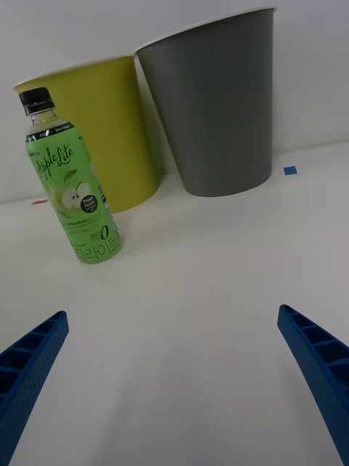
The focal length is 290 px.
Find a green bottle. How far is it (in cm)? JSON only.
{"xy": [73, 193], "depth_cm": 31.9}
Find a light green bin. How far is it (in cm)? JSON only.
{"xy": [109, 127], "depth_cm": 44.1}
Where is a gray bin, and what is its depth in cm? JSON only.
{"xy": [219, 103], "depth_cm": 38.5}
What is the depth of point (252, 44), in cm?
35.6
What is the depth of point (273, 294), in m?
0.250
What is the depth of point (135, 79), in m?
0.460
